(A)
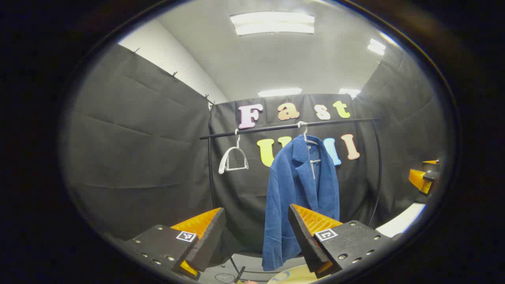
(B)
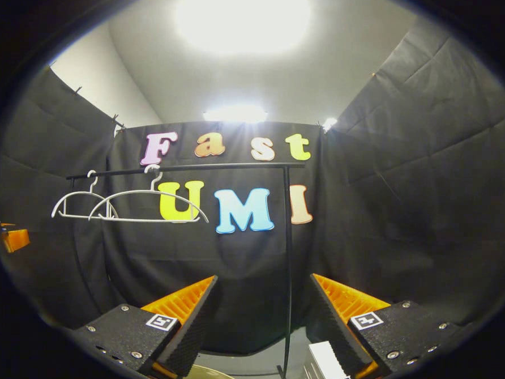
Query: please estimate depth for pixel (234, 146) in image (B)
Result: Roughly 1427 mm
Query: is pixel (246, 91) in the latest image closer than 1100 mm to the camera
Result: No
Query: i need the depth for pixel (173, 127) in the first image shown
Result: Roughly 944 mm
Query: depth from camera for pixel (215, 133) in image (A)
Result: Roughly 1347 mm
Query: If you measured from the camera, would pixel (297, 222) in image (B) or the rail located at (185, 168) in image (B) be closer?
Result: The rail located at (185, 168) in image (B)
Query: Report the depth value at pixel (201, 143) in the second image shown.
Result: Roughly 1415 mm
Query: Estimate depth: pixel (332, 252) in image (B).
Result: Roughly 1039 mm
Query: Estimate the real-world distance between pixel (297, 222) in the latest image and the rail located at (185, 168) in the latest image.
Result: Roughly 919 mm
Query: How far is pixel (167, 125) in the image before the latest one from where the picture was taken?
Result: Roughly 879 mm
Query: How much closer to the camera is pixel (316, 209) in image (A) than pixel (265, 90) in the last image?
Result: 2007 mm
